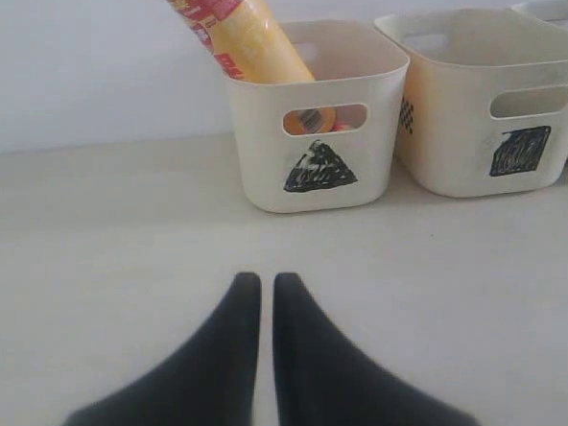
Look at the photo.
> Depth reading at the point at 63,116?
about 0.630 m
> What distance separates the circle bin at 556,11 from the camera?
about 0.613 m
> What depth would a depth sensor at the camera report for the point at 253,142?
about 0.435 m
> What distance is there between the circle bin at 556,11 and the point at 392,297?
about 0.483 m
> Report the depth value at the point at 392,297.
about 0.373 m
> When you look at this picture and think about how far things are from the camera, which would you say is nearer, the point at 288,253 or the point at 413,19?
the point at 288,253
